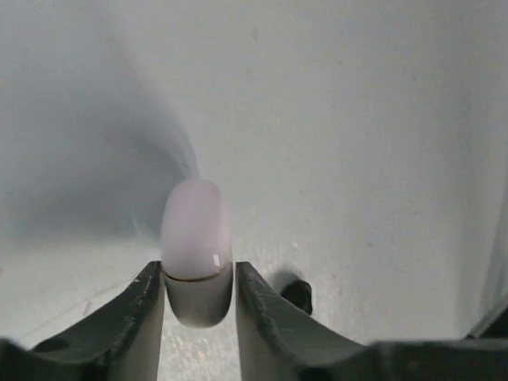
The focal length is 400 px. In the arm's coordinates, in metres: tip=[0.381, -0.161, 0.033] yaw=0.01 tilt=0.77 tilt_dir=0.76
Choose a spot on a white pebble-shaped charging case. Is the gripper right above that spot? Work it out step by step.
White pebble-shaped charging case: pixel (196, 240)
Going straight down, the gripper lands at: (200, 270)
Error right in the image ≈ -0.010 m
Error up in the image ≈ 0.019 m
Image right, in the arm's axes = (cos(yaw), sin(yaw)) = (cos(0.01), sin(0.01)) = (1.000, 0.010)
Image up, in the arm's axes = (-sin(yaw), cos(yaw)) = (-0.010, 1.000)
Move = error right · image right + error up · image up = -0.010 · (1.000, 0.010) + 0.019 · (-0.010, 1.000) = (-0.010, 0.019) m
Goal = tip + move = (0.381, -0.161) + (-0.010, 0.019) = (0.371, -0.142) m
Length of the move = √((-0.010)² + 0.019²) = 0.021 m
Lined up (within 0.02 m)? 0.021 ≥ 0.02, so no
